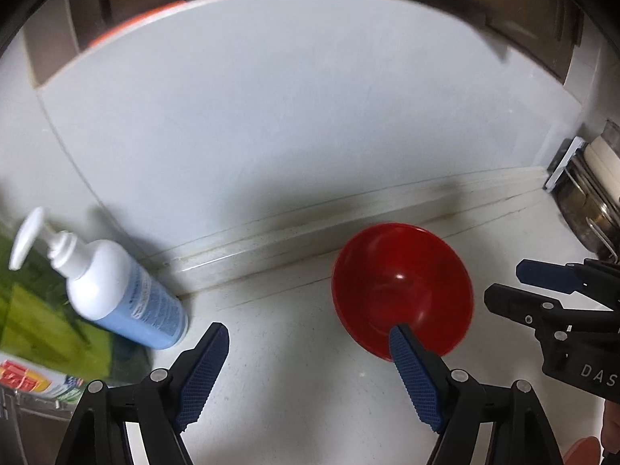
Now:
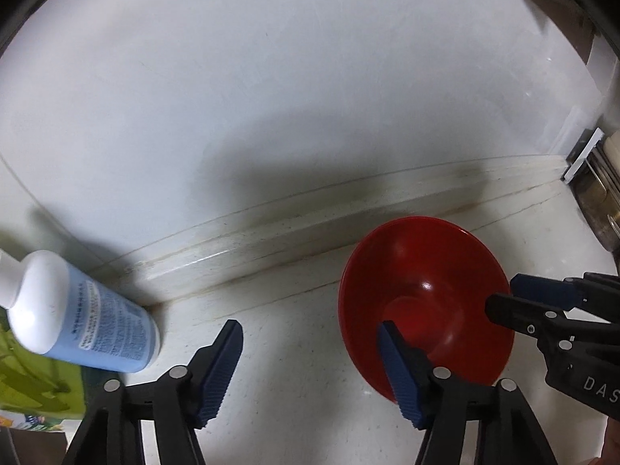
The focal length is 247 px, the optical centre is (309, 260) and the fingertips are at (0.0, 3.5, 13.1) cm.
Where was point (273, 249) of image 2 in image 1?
[282, 250]
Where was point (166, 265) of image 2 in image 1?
[198, 261]
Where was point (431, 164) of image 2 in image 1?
[410, 182]
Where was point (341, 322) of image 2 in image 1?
[335, 306]
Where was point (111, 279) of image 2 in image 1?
[151, 270]
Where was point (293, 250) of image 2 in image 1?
[298, 251]
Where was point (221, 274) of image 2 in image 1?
[241, 269]
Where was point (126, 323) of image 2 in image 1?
[166, 303]
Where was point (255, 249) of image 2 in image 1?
[269, 249]
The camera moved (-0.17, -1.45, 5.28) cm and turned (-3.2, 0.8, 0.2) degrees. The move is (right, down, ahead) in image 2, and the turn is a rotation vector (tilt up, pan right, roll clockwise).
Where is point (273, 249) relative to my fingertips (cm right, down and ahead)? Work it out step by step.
Match in image 1: (282, 250)
Lens distortion: too large to triangulate
Depth ~ 17.9 cm
Right of the camera = (x - centre x) * depth / focal length = (273 - 309) * 17.9 / 247 = -2.6 cm
Down from the camera = (y - centre y) * depth / focal length = (249 - 260) * 17.9 / 247 = -0.8 cm
Offset = (right, down, depth) - fingertips = (-2.6, -0.8, 17.9) - (0.0, 3.5, 13.1) = (-2.6, -4.3, 4.8) cm
Would the fingertips close on that exact spot? no
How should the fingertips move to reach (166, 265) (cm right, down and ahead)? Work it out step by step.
Match in image 1: (198, 261)
Lens distortion: too large to triangulate
Depth ~ 15.6 cm
Right of the camera ~ -10.2 cm
Down from the camera ~ 0.4 cm
Offset = (right, down, depth) - fingertips = (-10.2, 0.4, 15.6) - (0.0, 3.5, 13.1) = (-10.2, -3.1, 2.5) cm
Would the fingertips close on that exact spot? no
